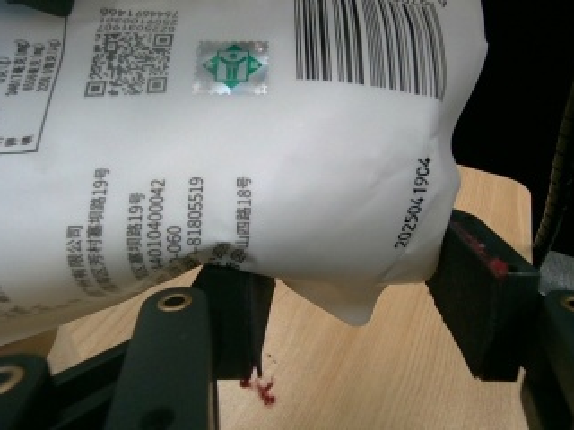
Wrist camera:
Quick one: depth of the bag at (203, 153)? Around 7.3 cm.
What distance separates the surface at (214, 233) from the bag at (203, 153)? Around 1.5 cm.
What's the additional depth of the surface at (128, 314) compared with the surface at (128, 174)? Around 21.7 cm.
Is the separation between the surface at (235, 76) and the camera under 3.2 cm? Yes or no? No.
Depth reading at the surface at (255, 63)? Around 7.4 cm.
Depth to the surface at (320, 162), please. Around 7.1 cm.
